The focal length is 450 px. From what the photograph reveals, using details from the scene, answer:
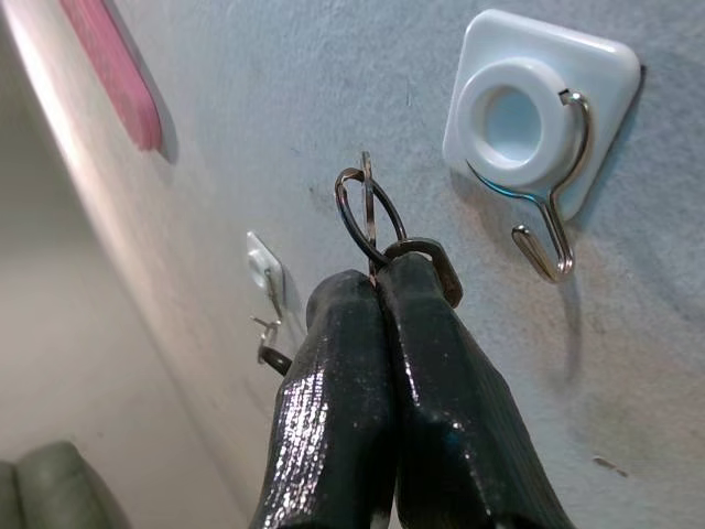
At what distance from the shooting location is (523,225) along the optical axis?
0.127m

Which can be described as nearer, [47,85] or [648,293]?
[648,293]

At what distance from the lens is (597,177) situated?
4.13 inches

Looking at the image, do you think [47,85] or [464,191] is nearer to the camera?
[464,191]

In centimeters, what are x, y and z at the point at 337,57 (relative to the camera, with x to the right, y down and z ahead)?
(-0.5, -7.7, 16.5)

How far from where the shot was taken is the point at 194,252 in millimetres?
507

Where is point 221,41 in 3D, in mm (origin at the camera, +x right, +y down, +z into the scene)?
(-69, -119, 235)

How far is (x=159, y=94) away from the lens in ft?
1.204

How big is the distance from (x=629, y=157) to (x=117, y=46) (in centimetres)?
42.4

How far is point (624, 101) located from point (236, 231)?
0.991ft

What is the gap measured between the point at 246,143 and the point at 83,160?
894 mm

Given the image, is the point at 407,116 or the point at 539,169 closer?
the point at 539,169

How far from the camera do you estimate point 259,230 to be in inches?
12.24

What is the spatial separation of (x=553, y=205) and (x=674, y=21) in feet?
0.144

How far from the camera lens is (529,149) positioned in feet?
0.355

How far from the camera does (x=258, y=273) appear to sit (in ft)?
1.086

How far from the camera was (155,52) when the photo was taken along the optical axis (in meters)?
0.331

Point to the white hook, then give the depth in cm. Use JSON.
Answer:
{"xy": [539, 137], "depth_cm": 10.4}
